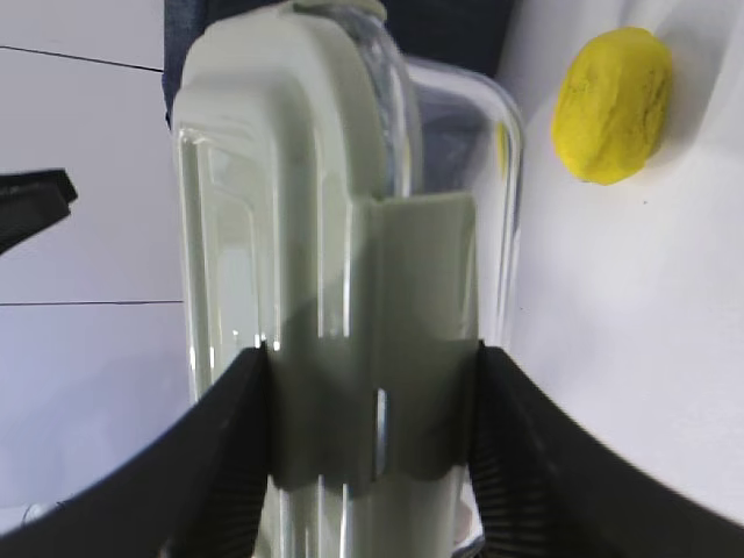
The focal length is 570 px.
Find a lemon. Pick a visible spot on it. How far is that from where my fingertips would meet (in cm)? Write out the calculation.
Where the fingertips would meet: at (369, 377), depth ≈ 12.1 cm
Lemon: at (610, 109), depth ≈ 25.1 cm
Forward = object depth - fingertip depth = 25.1 - 12.1 = 13.0 cm
Right of the fingertips ≈ 10.4 cm
Down from the fingertips ≈ -9.0 cm
Total distance = √(forward² + right² + down²) = √(13.0² + 10.4² + (-9.0)²) = 18.9 cm
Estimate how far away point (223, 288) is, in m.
0.139
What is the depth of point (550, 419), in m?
0.086
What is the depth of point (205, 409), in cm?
9.0
